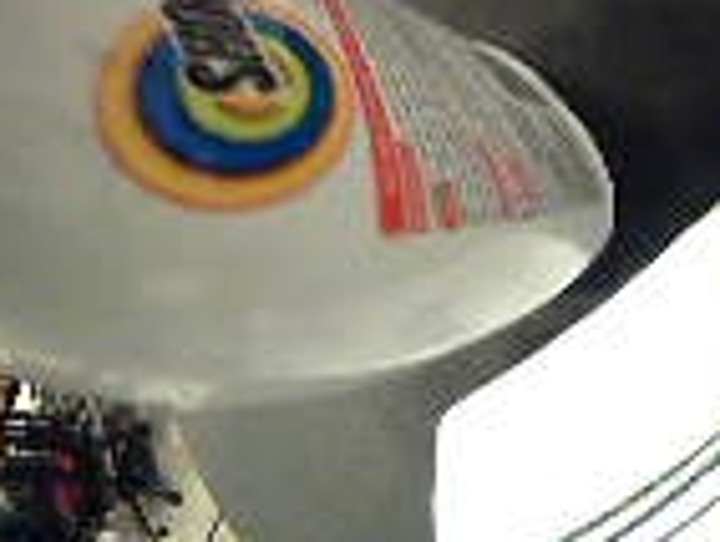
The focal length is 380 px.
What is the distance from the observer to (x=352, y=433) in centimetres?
19.3

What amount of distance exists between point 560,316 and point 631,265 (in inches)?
1.21

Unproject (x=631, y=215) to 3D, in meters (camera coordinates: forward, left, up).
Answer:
(0.120, -0.096, 0.011)

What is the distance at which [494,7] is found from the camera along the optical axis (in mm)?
144

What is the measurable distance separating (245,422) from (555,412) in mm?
179

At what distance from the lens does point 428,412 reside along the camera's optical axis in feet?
0.56

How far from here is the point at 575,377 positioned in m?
0.12

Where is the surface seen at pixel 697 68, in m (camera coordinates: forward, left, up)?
(0.097, -0.127, 0.058)

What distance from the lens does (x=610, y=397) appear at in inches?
4.53

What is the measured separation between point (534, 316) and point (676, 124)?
3.44 inches

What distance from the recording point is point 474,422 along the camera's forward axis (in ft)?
0.46

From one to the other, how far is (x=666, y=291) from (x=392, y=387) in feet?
0.38

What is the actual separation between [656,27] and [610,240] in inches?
3.37

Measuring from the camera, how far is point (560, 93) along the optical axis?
0.13 m

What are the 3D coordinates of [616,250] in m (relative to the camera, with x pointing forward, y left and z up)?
(0.124, -0.090, 0.000)

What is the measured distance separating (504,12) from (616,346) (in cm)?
14.7

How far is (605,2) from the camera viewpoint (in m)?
0.11

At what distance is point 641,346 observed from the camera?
0.366ft
